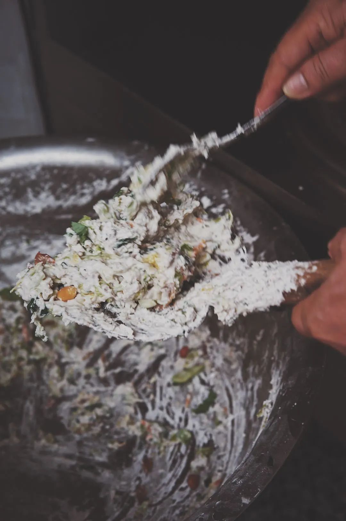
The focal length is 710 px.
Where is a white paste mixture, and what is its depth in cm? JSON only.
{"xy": [152, 261], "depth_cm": 41.9}
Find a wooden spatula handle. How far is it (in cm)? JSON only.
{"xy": [310, 280], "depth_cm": 39.8}
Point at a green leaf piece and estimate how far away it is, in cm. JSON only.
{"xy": [187, 374], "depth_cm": 54.8}
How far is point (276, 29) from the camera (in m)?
0.494
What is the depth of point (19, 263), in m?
0.571
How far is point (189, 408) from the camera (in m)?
0.541
